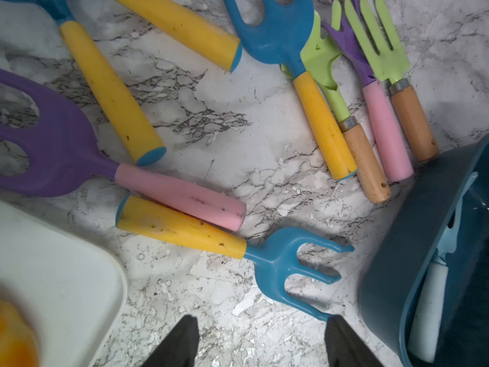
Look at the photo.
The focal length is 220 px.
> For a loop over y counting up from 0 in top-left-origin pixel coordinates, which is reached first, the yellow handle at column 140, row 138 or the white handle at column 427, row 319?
the yellow handle
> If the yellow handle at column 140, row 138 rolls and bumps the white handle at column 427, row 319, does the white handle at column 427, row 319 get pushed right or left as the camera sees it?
right
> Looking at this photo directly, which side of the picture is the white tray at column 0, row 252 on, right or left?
left
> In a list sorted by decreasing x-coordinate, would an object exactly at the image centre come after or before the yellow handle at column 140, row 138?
before
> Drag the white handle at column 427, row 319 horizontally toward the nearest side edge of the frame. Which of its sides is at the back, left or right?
left
